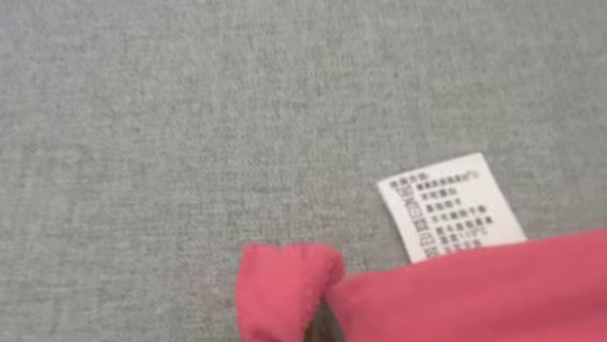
Question: Between the white care label at x=449, y=205 and the spot at x=389, y=23, how far is it?
Answer: 5.8 cm

Question: Between the spot at x=287, y=61 and the spot at x=188, y=194, how far is it?
Answer: 4.5 cm

Question: Between the spot at x=391, y=151 and the spot at x=176, y=11, how far is it?
Answer: 7.5 cm

Question: Between the spot at x=58, y=156 and the spot at x=527, y=328, how far is it?
Answer: 11.2 cm

Question: Would the white care label at x=449, y=205 be more than 5 cm from the camera in this shot? (Y/N)
Answer: Y

